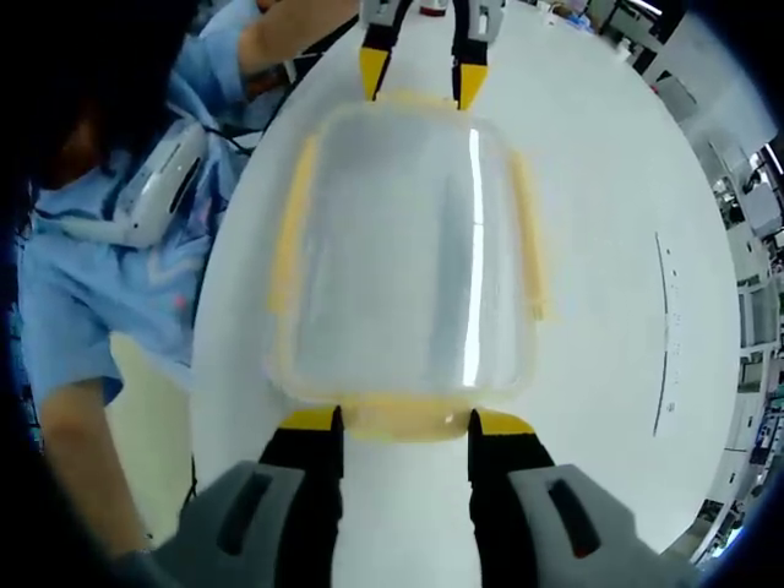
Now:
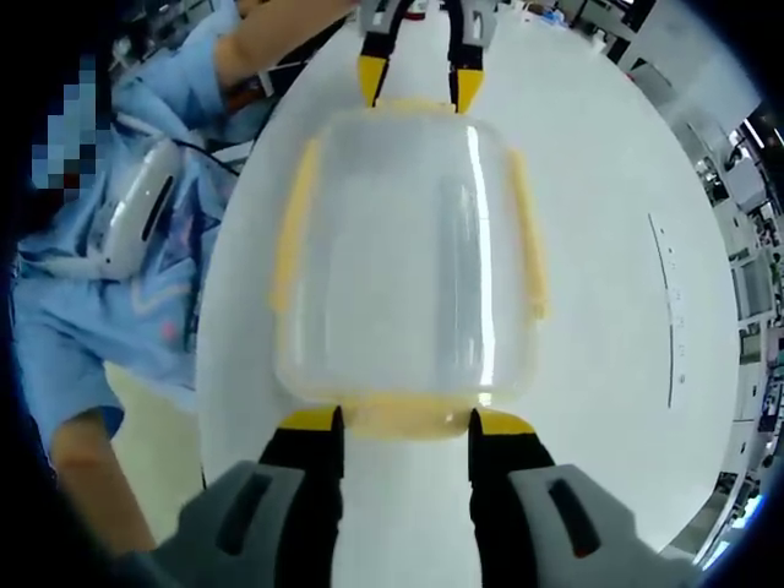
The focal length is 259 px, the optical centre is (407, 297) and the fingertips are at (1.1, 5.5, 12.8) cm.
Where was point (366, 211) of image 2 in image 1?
[363, 208]
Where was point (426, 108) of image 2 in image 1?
[429, 104]
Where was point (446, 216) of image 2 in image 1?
[446, 216]
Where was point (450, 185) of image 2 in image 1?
[450, 185]
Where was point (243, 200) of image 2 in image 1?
[249, 189]
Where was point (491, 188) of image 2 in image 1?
[491, 188]
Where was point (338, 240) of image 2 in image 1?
[334, 235]
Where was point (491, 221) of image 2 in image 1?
[490, 223]
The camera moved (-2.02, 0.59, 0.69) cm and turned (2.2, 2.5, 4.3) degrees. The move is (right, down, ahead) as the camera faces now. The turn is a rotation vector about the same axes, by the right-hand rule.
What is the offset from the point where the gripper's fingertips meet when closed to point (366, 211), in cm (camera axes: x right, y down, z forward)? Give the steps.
Match in image 1: (363, 208)
Lens distortion: too large to triangulate
Depth by eye ≈ 21.8 cm
Right of the camera ≈ -3.6 cm
Down from the camera ≈ -7.6 cm
Offset = (right, down, depth) - fingertips = (-3.6, -7.6, 21.8) - (1.1, 5.5, 12.8) = (-4.7, -13.1, 9.0) cm
Between the fingers? no
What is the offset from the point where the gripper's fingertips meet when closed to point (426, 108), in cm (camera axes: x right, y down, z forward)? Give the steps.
Match in image 1: (429, 104)
Lens distortion: too large to triangulate
Depth by eye ≈ 16.5 cm
Right of the camera ≈ 1.5 cm
Down from the camera ≈ -15.0 cm
Offset = (right, down, depth) - fingertips = (1.5, -15.0, 16.5) - (1.1, 5.5, 12.8) = (0.4, -20.5, 3.7) cm
Between the fingers? no
